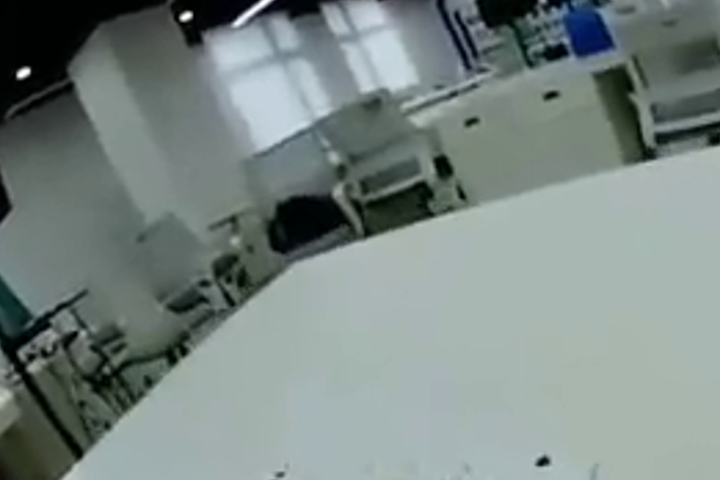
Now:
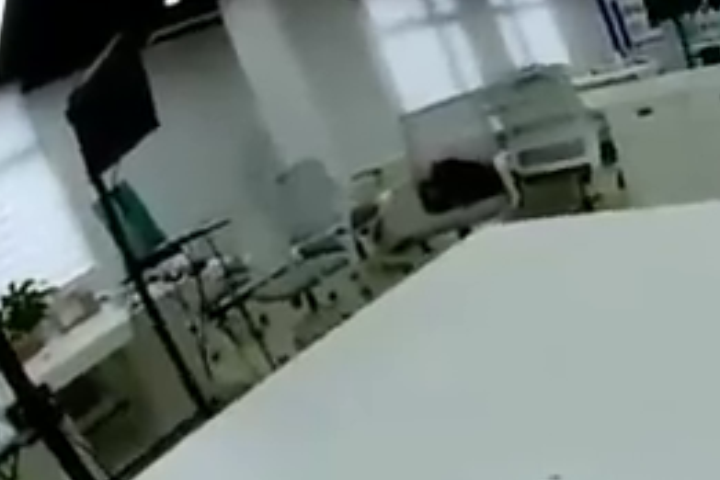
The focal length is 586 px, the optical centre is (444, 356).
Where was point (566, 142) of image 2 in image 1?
[402, 162]
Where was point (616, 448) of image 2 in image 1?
[340, 437]
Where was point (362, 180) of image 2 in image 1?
[220, 229]
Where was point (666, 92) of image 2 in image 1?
[490, 99]
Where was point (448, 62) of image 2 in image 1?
[298, 98]
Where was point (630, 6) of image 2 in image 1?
[471, 17]
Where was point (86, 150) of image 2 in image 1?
out of view
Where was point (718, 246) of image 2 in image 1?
[473, 246]
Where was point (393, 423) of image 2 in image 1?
[193, 447]
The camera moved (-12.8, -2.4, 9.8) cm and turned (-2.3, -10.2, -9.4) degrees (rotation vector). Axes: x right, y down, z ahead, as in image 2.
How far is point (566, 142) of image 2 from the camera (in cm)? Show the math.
Match in image 1: (402, 162)
Lens distortion: too large to triangulate
Estimated depth: about 257.0 cm
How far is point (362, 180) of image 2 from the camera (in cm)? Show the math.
Match in image 1: (220, 229)
Lens distortion: too large to triangulate
Estimated depth: about 373.0 cm
